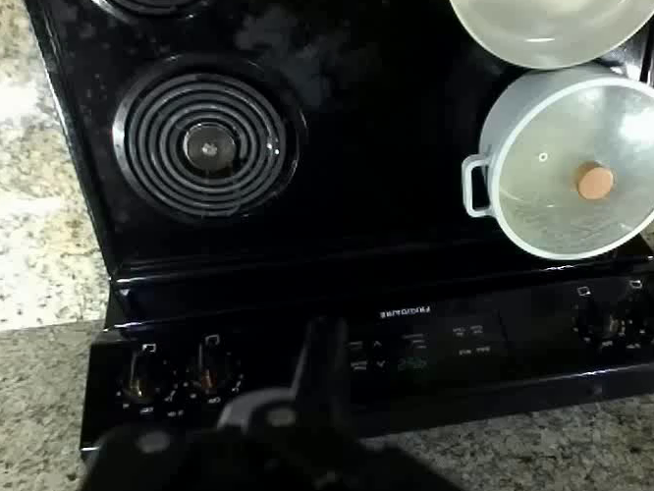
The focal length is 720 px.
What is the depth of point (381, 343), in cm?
89.5
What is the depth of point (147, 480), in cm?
9.8
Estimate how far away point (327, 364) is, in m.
0.13
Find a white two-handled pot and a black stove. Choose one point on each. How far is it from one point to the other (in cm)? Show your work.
White two-handled pot: at (586, 158), depth ≈ 86.7 cm
Black stove: at (276, 82), depth ≈ 83.1 cm
Difference across the image ≈ 37.6 cm
Depth difference = 86.7 − 83.1 = 3.6 cm
Distance = √(difference across the image² + depth difference²) = √(37.6² + 3.6²) = 37.8 cm
